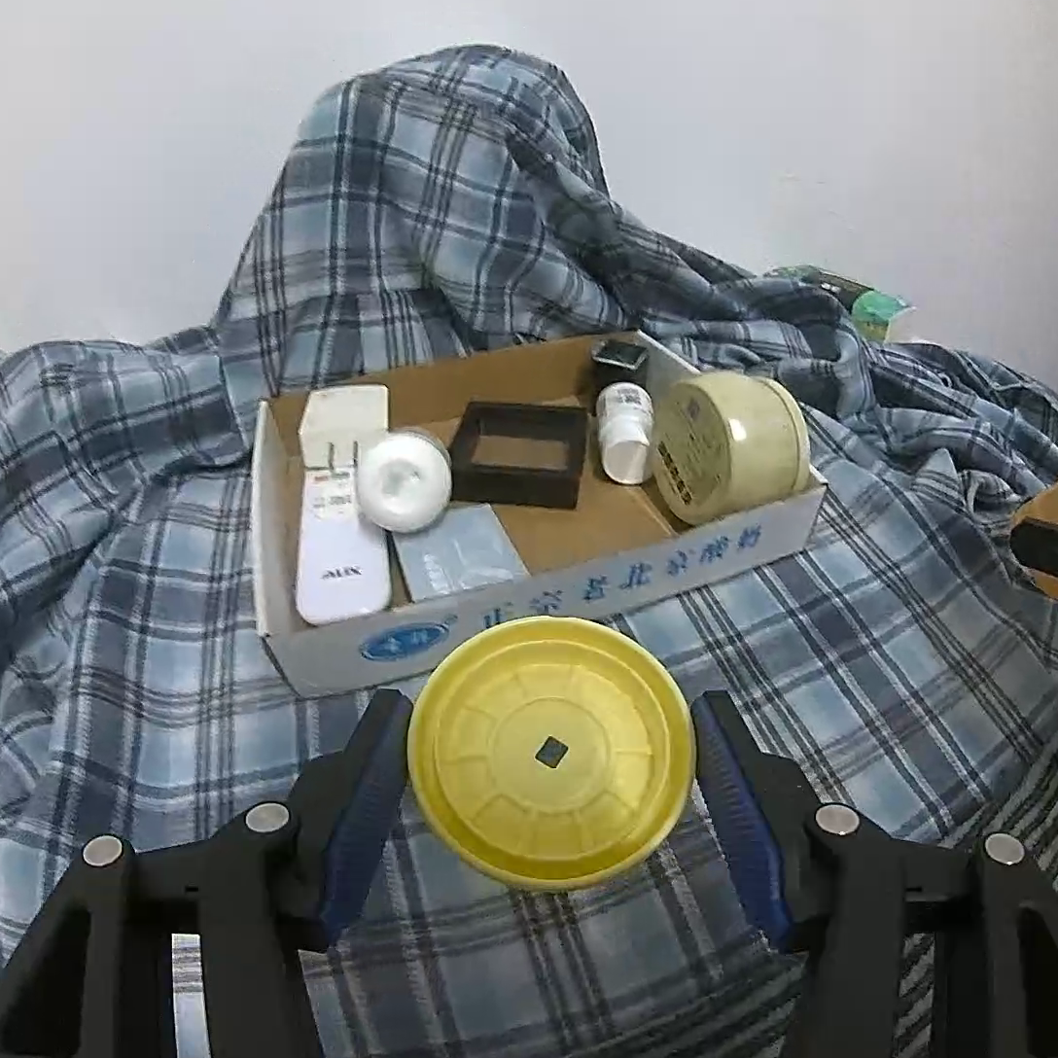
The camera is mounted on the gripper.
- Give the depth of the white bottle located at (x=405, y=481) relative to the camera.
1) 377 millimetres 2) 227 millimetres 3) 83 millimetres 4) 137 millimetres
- 2
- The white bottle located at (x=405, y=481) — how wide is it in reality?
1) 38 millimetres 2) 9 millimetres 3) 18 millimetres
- 1
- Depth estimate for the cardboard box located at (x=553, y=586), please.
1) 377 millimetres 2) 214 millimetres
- 2
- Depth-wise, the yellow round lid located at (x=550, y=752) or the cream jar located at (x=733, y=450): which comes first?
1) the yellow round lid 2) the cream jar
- 1
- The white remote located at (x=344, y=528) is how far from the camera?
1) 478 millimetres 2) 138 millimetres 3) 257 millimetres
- 3
